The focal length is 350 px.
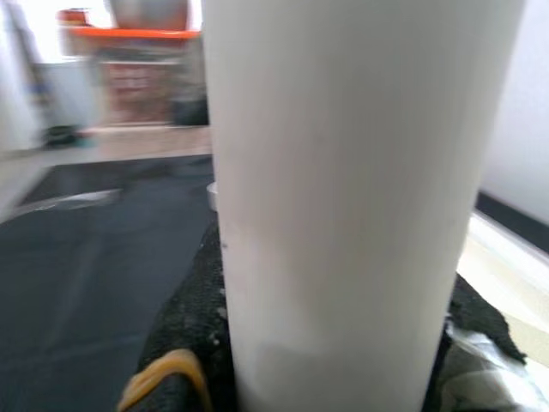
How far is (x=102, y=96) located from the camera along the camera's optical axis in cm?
95.7

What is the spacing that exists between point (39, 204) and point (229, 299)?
0.58 metres

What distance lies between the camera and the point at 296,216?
5.4 cm

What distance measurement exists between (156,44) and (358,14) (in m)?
1.05

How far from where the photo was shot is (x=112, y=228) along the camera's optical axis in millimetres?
469

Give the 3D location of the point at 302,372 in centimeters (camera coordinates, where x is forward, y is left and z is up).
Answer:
(6.1, -0.4, -3.0)

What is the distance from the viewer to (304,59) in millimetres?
46

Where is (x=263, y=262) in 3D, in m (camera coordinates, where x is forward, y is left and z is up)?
(0.059, 0.003, -0.010)

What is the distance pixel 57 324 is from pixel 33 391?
69mm

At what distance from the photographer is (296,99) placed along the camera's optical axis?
48 mm

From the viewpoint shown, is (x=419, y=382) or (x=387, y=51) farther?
(x=419, y=382)

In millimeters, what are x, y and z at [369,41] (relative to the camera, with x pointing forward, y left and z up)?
(44, -11, 21)

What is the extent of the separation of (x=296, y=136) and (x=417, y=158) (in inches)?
0.70

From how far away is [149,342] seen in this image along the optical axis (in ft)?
0.20

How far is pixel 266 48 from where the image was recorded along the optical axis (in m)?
0.05

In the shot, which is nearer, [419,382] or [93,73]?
[419,382]

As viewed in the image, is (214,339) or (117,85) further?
(117,85)

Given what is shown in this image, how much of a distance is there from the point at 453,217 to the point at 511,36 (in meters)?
0.03

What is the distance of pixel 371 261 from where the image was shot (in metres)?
0.06

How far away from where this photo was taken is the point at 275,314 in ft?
0.20

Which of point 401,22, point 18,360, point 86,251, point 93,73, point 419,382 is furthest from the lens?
point 93,73

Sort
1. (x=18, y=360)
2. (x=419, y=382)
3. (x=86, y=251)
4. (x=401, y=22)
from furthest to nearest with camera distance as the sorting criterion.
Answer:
(x=86, y=251) > (x=18, y=360) > (x=419, y=382) > (x=401, y=22)
